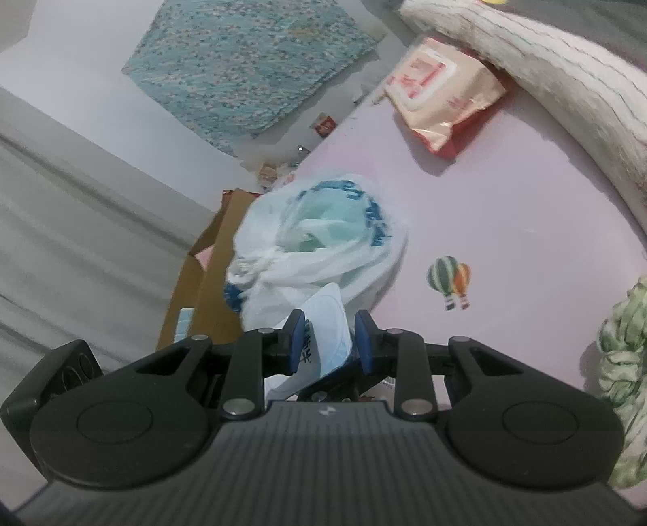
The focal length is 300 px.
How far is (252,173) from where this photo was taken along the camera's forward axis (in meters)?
1.989

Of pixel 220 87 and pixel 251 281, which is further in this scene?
pixel 220 87

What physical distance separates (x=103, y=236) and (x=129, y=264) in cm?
23.9

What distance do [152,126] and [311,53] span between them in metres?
1.084

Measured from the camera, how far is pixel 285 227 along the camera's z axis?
31.2 centimetres

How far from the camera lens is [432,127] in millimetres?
263

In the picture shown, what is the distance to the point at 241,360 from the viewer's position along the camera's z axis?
79 mm

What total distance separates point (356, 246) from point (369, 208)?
0.145 feet

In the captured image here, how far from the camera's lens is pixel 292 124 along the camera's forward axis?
5.838 ft

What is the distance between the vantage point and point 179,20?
4.041 ft

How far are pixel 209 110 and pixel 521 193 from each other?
1969 millimetres

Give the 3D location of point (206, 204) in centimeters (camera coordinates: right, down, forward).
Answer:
(-66.3, -32.7, 161.2)

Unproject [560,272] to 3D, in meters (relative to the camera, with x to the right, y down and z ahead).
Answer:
(0.147, 0.008, 0.147)

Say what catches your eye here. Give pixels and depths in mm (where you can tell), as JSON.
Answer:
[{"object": "lid", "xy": [328, 319]}, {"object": "cardboard box", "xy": [202, 291], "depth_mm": 400}, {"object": "knotted white plastic bag", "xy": [324, 226], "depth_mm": 280}, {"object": "green-white knotted cloth", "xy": [623, 364]}, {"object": "pink sheet", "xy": [506, 210], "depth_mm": 201}]

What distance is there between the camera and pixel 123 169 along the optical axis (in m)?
1.369

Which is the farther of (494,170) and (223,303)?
(223,303)

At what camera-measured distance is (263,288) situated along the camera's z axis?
0.300 m

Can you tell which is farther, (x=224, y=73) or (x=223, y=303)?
(x=224, y=73)
